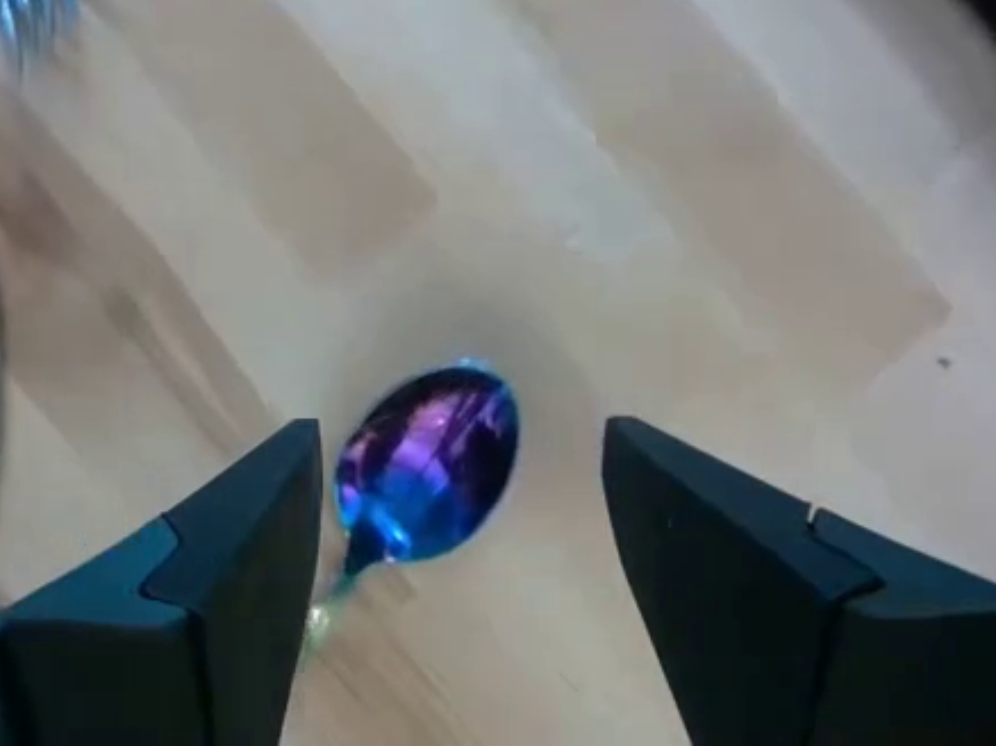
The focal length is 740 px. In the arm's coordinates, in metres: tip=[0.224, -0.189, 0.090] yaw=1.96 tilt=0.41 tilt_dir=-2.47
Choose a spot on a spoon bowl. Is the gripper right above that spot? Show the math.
Spoon bowl: at (426, 462)
Going straight down, the gripper lands at: (487, 415)
Error right in the image ~ -0.015 m
Error up in the image ~ -0.012 m
Image right, in the arm's axes = (cos(yaw), sin(yaw)) = (cos(1.96), sin(1.96)) = (-0.379, 0.925)
Image up, in the arm's axes = (-sin(yaw), cos(yaw)) = (-0.925, -0.379)
Move = error right * image right + error up * image up = -0.015 * (-0.379, 0.925) + (-0.012) * (-0.925, -0.379) = (0.017, -0.009) m
Target = tip + move = (0.224, -0.189) + (0.017, -0.009) = (0.241, -0.198) m
Length of the move = sqrt(0.017**2 + (-0.009)**2) = 0.019 m
Lined up (within 0.02 m)? 0.019 < 0.02, so yes
